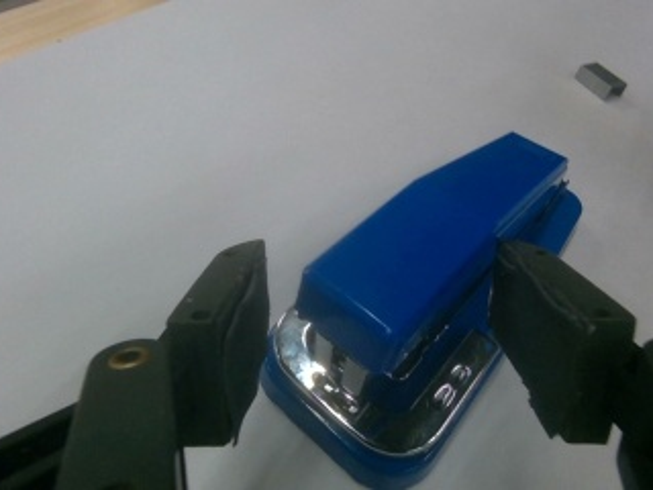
what depth is the stapler located at (x=425, y=254) at
=> about 9.4 cm
Identify the one closer to the camera: the surface at (x=94, y=288) or the surface at (x=584, y=137).
=> the surface at (x=94, y=288)
In this picture, how far from the camera is the surface at (x=341, y=321)?
=> about 8.7 cm
